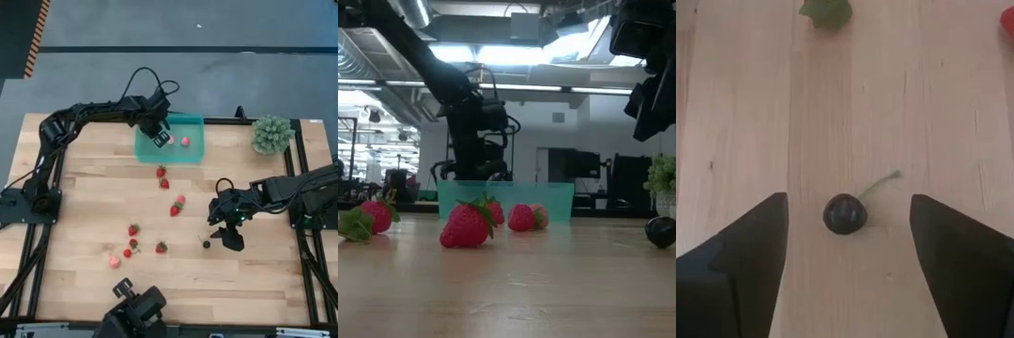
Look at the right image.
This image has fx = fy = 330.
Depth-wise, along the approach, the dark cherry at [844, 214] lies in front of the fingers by 7.6 centimeters.
